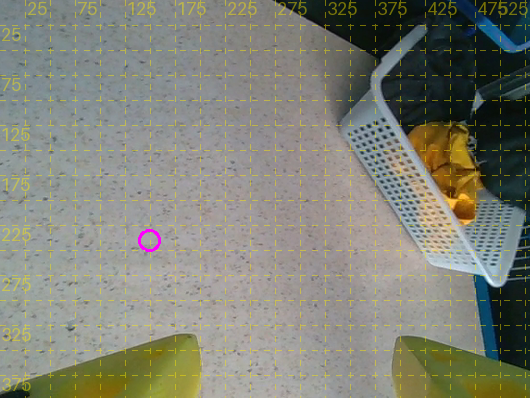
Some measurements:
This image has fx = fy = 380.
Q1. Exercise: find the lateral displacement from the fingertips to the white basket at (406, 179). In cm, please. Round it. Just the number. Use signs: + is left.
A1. -14

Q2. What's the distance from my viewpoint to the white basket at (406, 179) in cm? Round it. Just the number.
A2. 49

